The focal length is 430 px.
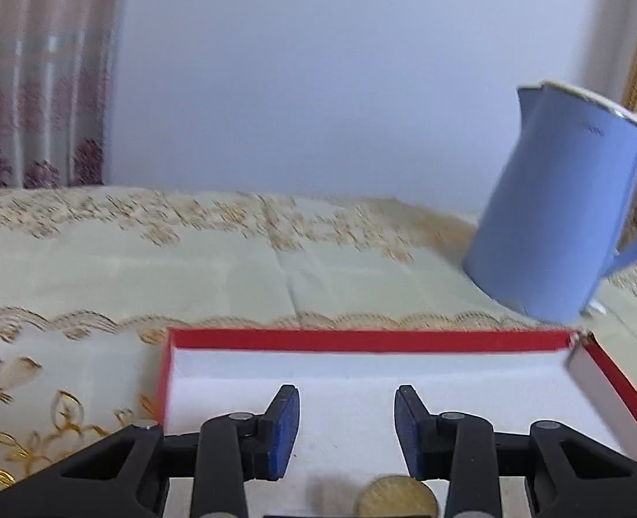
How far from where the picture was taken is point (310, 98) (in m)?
0.985

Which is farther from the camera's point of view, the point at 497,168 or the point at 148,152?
the point at 148,152

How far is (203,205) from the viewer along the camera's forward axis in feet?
1.532

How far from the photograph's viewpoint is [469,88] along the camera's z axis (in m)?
0.890

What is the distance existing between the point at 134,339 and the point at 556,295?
0.387 meters

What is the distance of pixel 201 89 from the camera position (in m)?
1.017

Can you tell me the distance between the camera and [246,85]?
0.998 meters

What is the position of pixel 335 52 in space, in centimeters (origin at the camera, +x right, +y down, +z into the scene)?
(3.2, -47.8, 92.4)

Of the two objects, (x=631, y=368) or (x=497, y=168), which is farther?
(x=497, y=168)

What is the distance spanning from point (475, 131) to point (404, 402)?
0.939m

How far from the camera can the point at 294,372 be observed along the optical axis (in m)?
0.261

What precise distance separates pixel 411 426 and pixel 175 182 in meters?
1.141

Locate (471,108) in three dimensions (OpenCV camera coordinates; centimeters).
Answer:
(34.2, -35.0, 91.0)

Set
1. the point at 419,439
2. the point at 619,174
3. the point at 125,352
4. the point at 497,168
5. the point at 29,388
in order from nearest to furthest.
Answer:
the point at 419,439 → the point at 29,388 → the point at 125,352 → the point at 619,174 → the point at 497,168

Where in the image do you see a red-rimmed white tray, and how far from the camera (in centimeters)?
(368, 341), 26.8 centimeters

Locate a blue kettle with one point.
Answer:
(560, 218)

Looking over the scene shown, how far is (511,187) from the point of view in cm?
40.5

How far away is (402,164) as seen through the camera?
39.78 inches

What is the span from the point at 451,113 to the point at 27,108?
1.019 metres
